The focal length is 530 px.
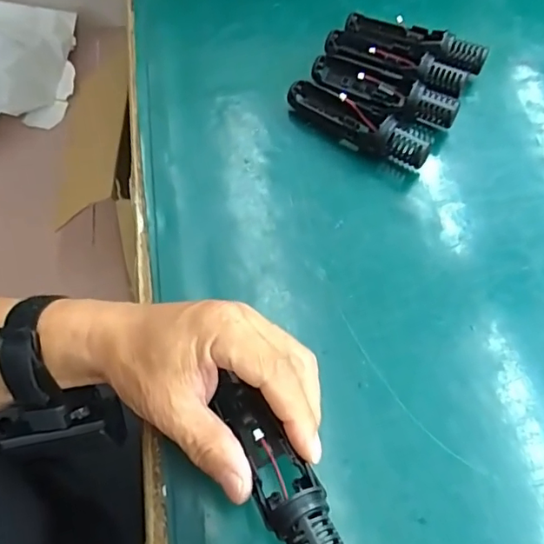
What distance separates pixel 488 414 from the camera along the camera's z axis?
33.9 cm

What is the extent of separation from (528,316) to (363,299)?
11.4 centimetres

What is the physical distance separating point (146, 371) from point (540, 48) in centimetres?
46.4

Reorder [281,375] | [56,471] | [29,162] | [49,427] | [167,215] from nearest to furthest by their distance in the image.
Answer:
[281,375], [49,427], [167,215], [56,471], [29,162]

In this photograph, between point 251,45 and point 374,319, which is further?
point 251,45

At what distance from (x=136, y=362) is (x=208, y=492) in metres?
0.099

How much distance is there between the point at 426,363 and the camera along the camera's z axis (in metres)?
0.355

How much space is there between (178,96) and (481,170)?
0.262 meters

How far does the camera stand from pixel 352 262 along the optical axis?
389 mm

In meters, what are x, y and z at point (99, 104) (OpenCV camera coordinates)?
(-0.448, -0.435, 1.387)

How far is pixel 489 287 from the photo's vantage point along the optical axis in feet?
1.238

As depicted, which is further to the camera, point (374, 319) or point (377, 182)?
point (377, 182)

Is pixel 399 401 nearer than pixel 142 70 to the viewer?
Yes

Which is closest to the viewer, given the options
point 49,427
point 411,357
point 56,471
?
point 49,427

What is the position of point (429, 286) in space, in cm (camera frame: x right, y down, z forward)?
(11.2, 1.0, 37.9)

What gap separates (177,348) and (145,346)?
0.061 feet

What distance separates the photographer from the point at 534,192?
41.8 centimetres

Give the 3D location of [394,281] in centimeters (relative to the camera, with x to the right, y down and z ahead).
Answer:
(8.7, 0.7, 38.2)

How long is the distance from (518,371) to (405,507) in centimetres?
11.7

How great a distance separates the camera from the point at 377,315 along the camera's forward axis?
370 millimetres

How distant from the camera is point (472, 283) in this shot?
37.9 cm

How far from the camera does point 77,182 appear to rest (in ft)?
4.573

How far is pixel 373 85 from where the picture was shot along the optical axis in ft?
1.482
